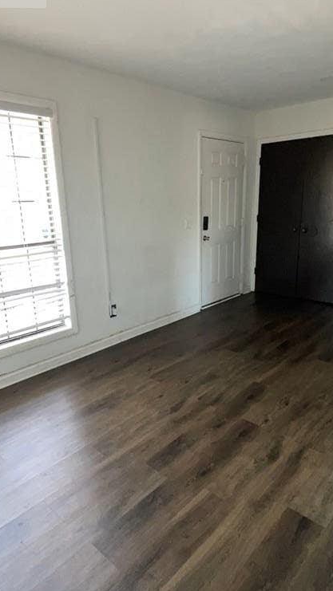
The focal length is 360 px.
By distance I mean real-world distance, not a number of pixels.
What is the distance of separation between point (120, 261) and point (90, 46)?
5.73 feet

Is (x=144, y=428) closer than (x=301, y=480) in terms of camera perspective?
No

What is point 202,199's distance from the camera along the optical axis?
14.2 feet

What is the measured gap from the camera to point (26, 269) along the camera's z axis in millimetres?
2883

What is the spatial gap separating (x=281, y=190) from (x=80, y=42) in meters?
3.16

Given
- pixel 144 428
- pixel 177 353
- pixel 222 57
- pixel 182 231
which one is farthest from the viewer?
pixel 182 231

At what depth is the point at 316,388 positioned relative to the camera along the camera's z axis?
8.91 feet

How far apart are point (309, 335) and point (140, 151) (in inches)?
99.3

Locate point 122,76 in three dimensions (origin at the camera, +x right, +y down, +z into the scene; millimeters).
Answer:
(-400, -1985, 3282)

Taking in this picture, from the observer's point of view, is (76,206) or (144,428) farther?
(76,206)

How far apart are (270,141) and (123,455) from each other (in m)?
4.34

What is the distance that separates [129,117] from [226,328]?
2.36m

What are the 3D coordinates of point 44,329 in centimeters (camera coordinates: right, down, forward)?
(-107, 30, 311)

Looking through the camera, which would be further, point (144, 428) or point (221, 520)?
point (144, 428)

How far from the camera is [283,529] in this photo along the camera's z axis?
158 cm

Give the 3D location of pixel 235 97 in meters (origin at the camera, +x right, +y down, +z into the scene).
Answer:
(0.77, -2.21, 4.06)

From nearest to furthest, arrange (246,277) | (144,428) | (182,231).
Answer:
(144,428), (182,231), (246,277)

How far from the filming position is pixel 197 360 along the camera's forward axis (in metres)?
3.25

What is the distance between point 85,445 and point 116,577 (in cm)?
86

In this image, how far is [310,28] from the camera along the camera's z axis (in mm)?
2391

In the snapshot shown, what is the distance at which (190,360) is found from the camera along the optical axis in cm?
325

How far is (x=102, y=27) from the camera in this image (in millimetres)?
2287

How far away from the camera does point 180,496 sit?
69.5 inches
